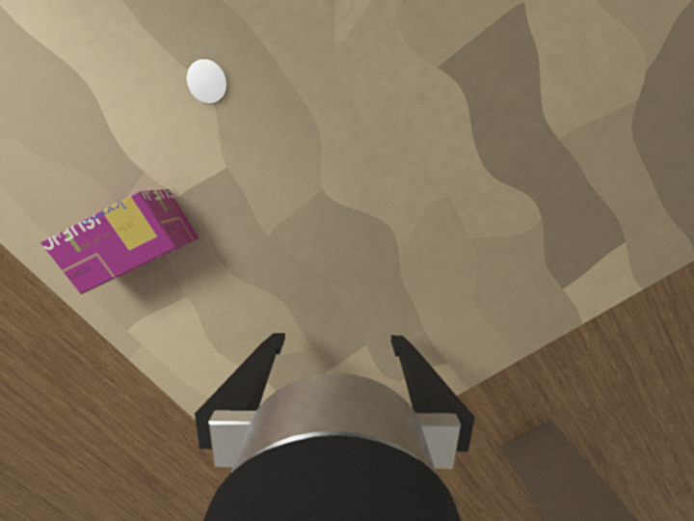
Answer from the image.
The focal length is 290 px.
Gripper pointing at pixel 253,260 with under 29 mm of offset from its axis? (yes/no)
No

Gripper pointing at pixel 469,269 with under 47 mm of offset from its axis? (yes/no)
No

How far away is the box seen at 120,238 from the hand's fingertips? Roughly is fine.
~133 mm

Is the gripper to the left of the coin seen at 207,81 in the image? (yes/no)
No

